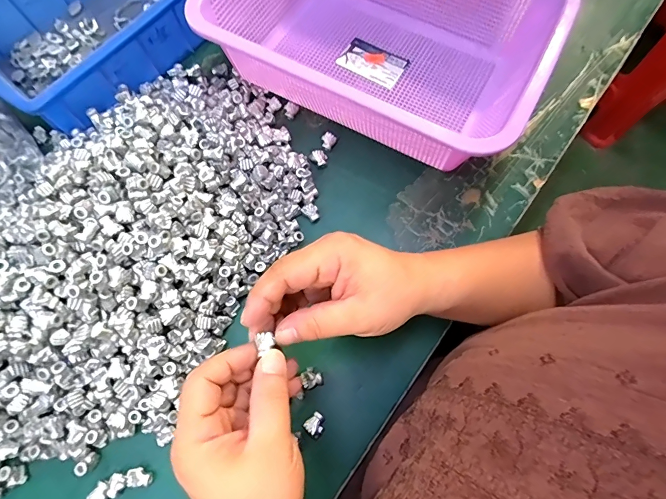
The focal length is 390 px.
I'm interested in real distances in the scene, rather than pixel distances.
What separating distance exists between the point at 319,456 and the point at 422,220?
0.221 m

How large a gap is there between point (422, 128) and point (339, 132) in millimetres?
121

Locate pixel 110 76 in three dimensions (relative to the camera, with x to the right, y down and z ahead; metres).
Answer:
(-0.215, -0.167, 0.374)

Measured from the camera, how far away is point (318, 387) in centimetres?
32.0

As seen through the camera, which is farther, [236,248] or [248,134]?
[248,134]

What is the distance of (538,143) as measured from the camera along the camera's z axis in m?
0.386

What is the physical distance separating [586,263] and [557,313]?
5.5cm

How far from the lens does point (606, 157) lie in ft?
3.808

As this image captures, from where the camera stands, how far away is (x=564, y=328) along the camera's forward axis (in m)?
0.221

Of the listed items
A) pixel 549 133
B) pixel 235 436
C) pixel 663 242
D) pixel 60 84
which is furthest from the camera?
pixel 549 133

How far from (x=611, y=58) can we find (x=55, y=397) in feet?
2.019

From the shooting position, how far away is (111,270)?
0.962 feet

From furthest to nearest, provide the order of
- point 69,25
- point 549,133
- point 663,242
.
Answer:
point 69,25 > point 549,133 > point 663,242

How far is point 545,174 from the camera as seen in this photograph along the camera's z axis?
38.1 centimetres

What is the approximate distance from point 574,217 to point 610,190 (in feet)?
0.138

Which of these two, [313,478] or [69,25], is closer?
[313,478]

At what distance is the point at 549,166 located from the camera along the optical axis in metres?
0.383

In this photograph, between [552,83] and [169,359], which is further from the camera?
[552,83]

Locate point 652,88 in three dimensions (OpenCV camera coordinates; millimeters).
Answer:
(859, -433, 1041)

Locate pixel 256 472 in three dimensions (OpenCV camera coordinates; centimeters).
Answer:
(-3.9, 11.5, 20.0)

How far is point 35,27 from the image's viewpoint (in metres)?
0.436

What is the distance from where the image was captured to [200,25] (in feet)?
1.060

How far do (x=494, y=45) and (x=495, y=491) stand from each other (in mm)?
410
